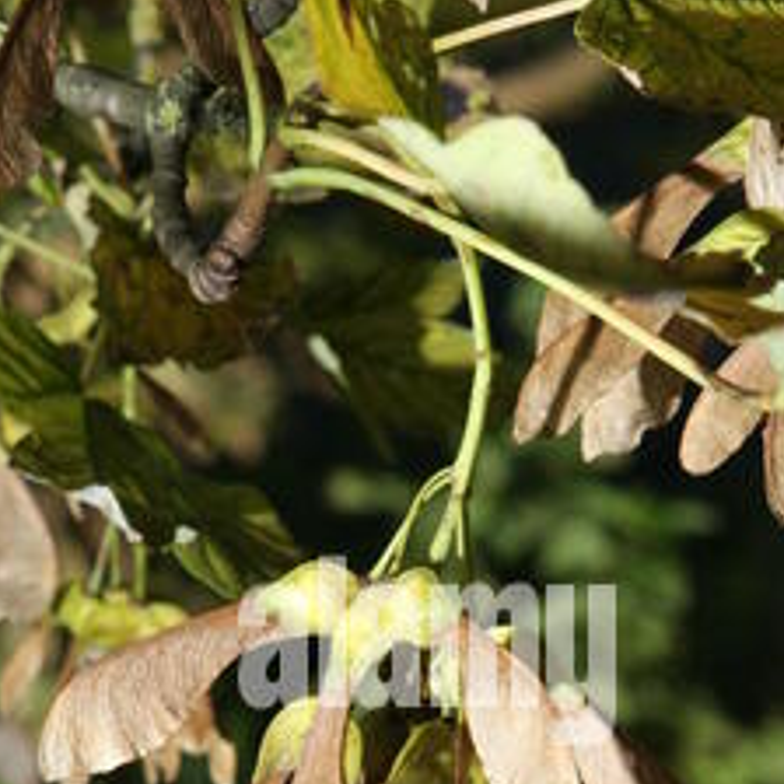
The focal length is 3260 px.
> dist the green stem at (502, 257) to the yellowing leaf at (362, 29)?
4.3cm
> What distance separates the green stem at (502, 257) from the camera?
46.8cm
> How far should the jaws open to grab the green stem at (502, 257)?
0.3cm
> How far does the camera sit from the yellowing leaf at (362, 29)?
44.0cm
